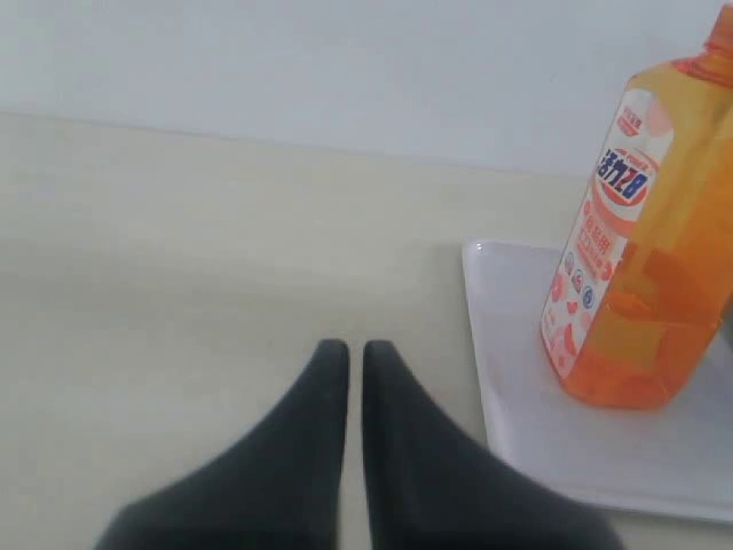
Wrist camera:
- How far into the scene is the spot at [546, 389], counting from the camera, in cm? Round it.
= 38
- Is the gap between the camera and the spot at [307, 83] smaller than 100 cm? Reply YES or NO.
= YES
- What's the range from the camera to the spot at [267, 292], in cm? Round it.
= 43
- Find the distance between the spot at [546, 389] and the spot at [494, 148]. Answer in cm. Round it.
= 35
